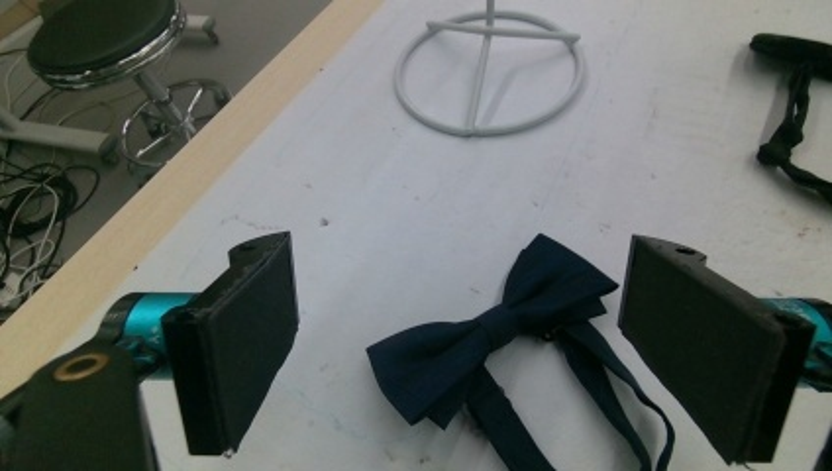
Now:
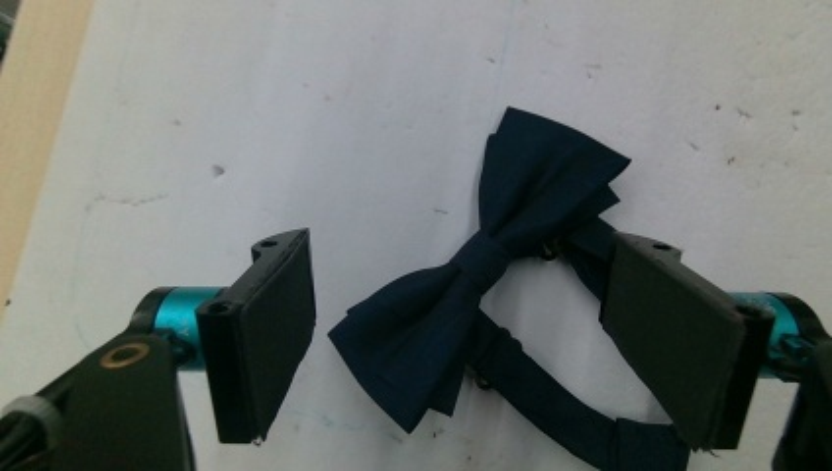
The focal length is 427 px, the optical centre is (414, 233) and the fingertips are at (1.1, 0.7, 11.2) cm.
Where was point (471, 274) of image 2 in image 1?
[488, 329]
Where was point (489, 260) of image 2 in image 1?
[504, 324]
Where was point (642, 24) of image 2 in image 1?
[643, 208]
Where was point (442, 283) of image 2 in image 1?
[463, 331]
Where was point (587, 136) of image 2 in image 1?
[591, 264]
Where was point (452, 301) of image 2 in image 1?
[468, 343]
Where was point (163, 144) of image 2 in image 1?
[293, 196]
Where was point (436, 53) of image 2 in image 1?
[499, 191]
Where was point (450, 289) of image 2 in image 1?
[468, 336]
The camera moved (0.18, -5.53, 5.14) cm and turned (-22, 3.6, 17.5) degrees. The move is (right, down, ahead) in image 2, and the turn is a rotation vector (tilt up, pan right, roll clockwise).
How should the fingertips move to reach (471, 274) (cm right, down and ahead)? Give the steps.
In image 1: (488, 329)
Lens distortion: small
With the camera's turn undone = (488, 329) rotated by (22, -3.6, -17.5) degrees = (461, 143)
Parallax in y = 143 - 274 = -131 px
Pixels from centre = 143 - 233 = -90 px
Depth = (focal length · move down - pixels from centre · move ahead) / parallax = (427 · (-5.53) - (-90) · 5.14) / (-131) = (-2361.31 - (-462.6)) / (-131) = -1898.71 / (-131) = 14.5 cm
Right of the camera = (x - centre x) · depth / focal length = (471 - 414) · 14.5 / 427 = 1.9 cm
Down from the camera = (y - centre y) · depth / focal length = (274 - 233) · 14.5 / 427 = 1.4 cm
From the fingertips = (right, down, depth) - fingertips = (1.9, 1.4, 14.5) - (1.1, 0.7, 11.2) = (0.8, 0.7, 3.3) cm
Is that point where the fingertips would close? no
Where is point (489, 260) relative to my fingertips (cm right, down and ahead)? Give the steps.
In image 1: (504, 324)
Lens distortion: small
With the camera's turn undone = (504, 324) rotated by (22, -3.6, -17.5) degrees = (475, 133)
Parallax in y = 133 - 260 = -127 px
Pixels from centre = 133 - 233 = -100 px
Depth = (focal length · move down - pixels from centre · move ahead) / parallax = (427 · (-5.53) - (-100) · 5.14) / (-127) = (-2361.31 - (-514)) / (-127) = -1847.31 / (-127) = 14.5 cm
Right of the camera = (x - centre x) · depth / focal length = (489 - 414) · 14.5 / 427 = 2.5 cm
Down from the camera = (y - centre y) · depth / focal length = (260 - 233) · 14.5 / 427 = 0.9 cm
From the fingertips = (right, down, depth) - fingertips = (2.5, 0.9, 14.5) - (1.1, 0.7, 11.2) = (1.4, 0.2, 3.3) cm
Is that point where the fingertips would close? no
